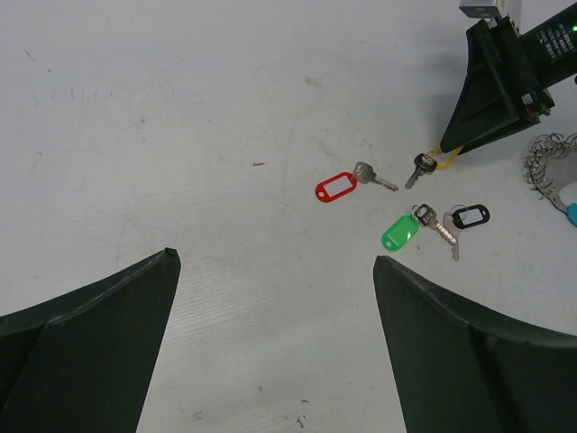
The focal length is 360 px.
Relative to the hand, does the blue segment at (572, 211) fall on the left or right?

right

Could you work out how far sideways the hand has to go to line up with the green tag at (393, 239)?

right: 11.2 centimetres

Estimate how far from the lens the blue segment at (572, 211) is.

41.6 centimetres

